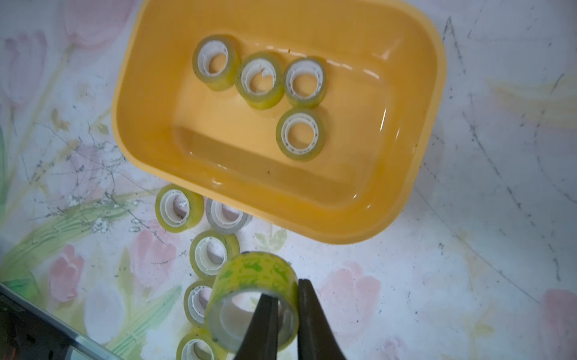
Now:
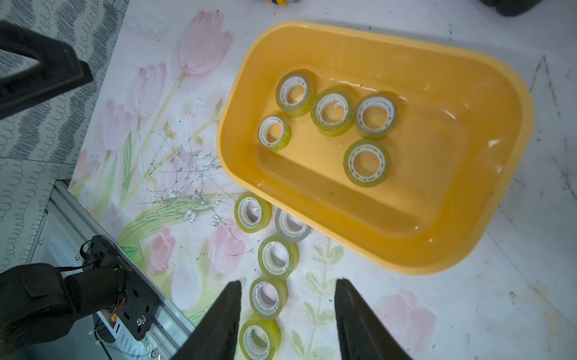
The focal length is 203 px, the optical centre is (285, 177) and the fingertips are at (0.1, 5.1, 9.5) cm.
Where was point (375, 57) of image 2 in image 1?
[296, 14]
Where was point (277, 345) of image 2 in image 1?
[222, 355]
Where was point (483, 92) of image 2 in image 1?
[400, 47]
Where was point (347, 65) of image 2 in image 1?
[270, 26]
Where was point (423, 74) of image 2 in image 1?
[347, 33]
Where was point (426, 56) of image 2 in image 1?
[345, 10]
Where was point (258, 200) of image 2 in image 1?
[184, 192]
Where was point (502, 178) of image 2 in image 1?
[422, 134]
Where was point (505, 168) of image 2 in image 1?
[424, 124]
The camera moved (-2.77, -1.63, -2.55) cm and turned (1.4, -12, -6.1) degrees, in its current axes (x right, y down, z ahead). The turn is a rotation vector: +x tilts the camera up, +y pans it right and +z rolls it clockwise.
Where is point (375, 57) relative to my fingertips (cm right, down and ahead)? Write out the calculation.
Same point in image 1: (296, 14)
Lens distortion: small
Corrected for the turn = (296, 14) rotated by (-1.4, 12, 6.1) degrees = (357, 20)
Shift in y = 20 − 57 = -37 px
Pixels from centre = 20 − 177 = -157 px
Depth = (focal length × move down − pixels from centre × move ahead) / shift = (203 × (-1.63) − (-157) × (-2.55)) / (-37) = (-330.89 − 400.35) / (-37) = -731.24 / (-37) = 19.8 cm
Right of the camera ≈ 8.9 cm
Down from the camera ≈ -11.0 cm
Offset = (right, down, depth) − fingertips = (8.9, -11.0, 19.8) − (0.1, 5.1, 9.5) = (8.8, -16.1, 10.3) cm
Between the fingers? no
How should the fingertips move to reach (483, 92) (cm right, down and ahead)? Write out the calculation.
Same point in image 1: (400, 47)
Lens distortion: small
Corrected for the turn = (400, 47) rotated by (-1.4, 12, 6.1) degrees = (478, 50)
Shift in y = 50 − 92 = -42 px
Pixels from centre = 50 − 177 = -127 px
Depth = (focal length × move down − pixels from centre × move ahead) / shift = (203 × (-1.63) − (-127) × (-2.55)) / (-42) = (-330.89 − 323.85) / (-42) = -654.74 / (-42) = 15.6 cm
Right of the camera ≈ 15.3 cm
Down from the camera ≈ -6.1 cm
Offset = (right, down, depth) − fingertips = (15.3, -6.1, 15.6) − (0.1, 5.1, 9.5) = (15.2, -11.2, 6.1) cm
Between the fingers? no
